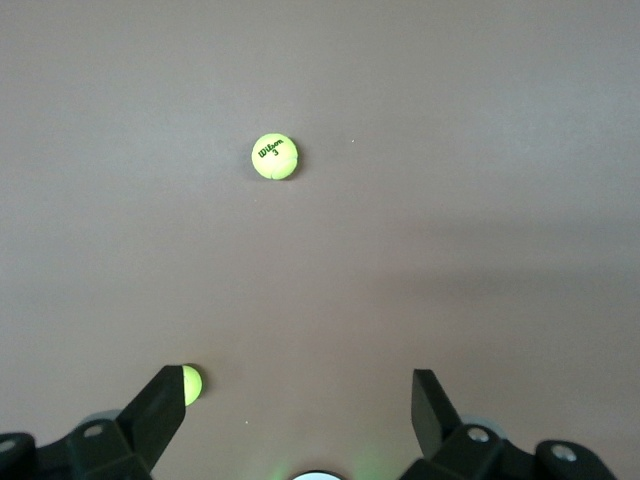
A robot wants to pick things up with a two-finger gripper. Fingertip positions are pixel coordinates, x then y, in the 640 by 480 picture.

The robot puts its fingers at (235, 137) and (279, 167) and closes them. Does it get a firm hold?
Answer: No

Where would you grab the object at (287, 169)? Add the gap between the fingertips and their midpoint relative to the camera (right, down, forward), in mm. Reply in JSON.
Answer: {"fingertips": [[267, 184], [284, 129]], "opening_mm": 87, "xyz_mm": [-73, -134, 598]}

